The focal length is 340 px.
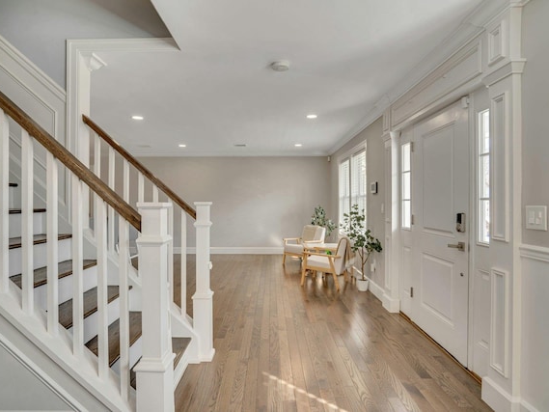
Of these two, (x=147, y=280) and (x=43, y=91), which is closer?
(x=147, y=280)

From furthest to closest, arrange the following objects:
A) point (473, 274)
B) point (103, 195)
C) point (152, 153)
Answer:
point (152, 153) → point (473, 274) → point (103, 195)

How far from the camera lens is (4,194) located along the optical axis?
60.2 inches

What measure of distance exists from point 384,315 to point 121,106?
3.92 metres

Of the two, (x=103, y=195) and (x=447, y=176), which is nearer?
(x=103, y=195)

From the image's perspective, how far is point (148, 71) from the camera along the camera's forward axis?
3081 mm

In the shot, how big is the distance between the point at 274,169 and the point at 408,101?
4.95 m

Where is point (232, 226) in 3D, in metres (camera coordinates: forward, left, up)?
(8.08, 1.01, -0.48)

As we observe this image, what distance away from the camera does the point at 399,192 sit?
373cm

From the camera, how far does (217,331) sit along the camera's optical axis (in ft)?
10.2

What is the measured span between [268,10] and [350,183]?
14.0ft

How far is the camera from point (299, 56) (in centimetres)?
279

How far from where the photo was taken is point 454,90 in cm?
249

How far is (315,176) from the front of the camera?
8.09m

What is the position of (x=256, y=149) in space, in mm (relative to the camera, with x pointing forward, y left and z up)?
(7203, 390, 1202)

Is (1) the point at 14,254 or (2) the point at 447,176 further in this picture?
(2) the point at 447,176

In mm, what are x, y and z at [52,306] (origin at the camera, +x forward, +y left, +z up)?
(1540, 1019, -460)

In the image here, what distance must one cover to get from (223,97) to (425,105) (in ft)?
6.89

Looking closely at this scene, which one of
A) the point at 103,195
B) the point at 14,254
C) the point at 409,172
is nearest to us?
the point at 103,195

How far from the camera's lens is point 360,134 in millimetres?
5280

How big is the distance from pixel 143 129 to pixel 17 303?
14.5ft

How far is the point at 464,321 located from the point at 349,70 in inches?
88.3

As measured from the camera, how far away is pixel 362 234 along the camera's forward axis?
4844 millimetres
